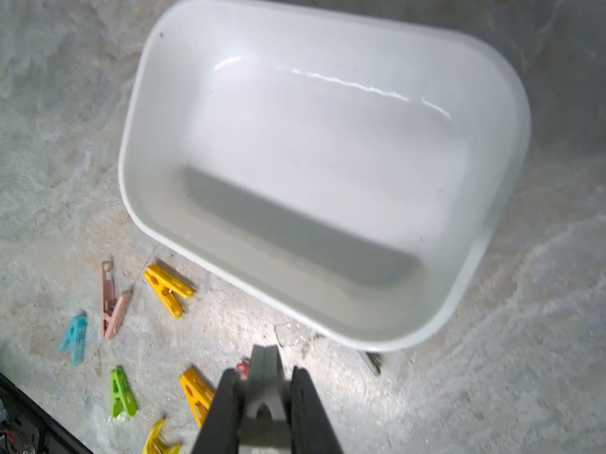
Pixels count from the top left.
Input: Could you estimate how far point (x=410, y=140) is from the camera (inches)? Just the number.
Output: 8.8
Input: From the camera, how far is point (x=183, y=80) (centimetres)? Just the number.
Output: 23.9
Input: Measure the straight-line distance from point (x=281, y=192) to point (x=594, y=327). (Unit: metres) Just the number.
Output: 0.211
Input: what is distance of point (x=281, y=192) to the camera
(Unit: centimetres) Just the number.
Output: 24.9
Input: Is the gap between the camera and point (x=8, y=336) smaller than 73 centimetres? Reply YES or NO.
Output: YES
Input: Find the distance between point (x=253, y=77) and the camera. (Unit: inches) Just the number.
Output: 9.7
